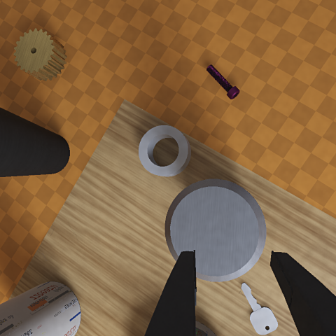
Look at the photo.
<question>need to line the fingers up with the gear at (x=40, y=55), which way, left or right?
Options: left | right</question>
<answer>left</answer>
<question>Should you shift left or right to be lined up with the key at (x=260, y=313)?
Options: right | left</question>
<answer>right</answer>
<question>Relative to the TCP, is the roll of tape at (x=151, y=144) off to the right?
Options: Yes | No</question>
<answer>No</answer>
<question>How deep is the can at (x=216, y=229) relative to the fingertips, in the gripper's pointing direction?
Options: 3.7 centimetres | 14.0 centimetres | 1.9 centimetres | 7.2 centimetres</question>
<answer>3.7 centimetres</answer>
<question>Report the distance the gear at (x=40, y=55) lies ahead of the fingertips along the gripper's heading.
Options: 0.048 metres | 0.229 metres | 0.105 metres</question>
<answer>0.229 metres</answer>
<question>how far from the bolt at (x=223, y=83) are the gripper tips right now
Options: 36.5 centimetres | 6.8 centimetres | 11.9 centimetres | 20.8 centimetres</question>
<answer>20.8 centimetres</answer>
